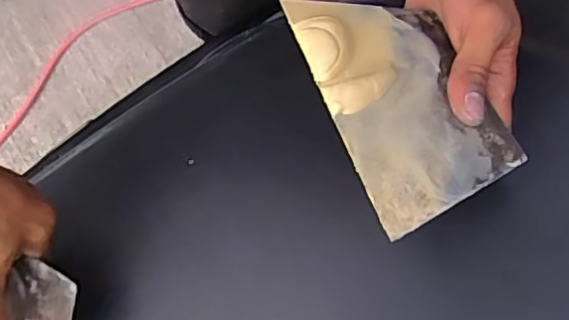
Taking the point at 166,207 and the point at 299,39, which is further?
the point at 166,207

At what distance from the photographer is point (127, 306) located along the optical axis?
1.271 feet

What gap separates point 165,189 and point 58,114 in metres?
1.218

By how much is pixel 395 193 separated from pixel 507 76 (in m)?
0.112

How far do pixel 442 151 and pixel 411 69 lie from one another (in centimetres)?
5.4

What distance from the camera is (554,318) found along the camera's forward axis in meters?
0.342

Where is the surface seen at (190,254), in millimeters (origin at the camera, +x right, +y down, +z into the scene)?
(-55, 58, 385)

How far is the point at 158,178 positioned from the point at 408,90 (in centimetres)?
19.9

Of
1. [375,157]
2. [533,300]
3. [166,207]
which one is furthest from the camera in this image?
[166,207]

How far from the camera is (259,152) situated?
0.394m

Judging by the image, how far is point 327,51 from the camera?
0.295 meters

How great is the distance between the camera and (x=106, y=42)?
1.554 meters

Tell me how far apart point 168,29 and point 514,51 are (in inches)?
51.65

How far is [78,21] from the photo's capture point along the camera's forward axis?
1.561m

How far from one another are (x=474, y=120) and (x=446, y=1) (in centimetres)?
8.0

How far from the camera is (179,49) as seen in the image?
1.507 m

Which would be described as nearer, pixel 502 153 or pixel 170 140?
pixel 502 153

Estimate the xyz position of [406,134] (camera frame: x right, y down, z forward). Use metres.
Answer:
(0.064, -0.013, 0.291)

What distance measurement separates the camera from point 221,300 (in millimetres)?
366

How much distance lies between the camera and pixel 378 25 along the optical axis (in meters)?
0.323

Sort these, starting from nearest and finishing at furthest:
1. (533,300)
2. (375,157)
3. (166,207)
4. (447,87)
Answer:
(375,157), (447,87), (533,300), (166,207)

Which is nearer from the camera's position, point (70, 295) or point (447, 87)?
point (447, 87)

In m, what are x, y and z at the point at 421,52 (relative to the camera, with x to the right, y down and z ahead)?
(0.081, -0.064, 0.322)
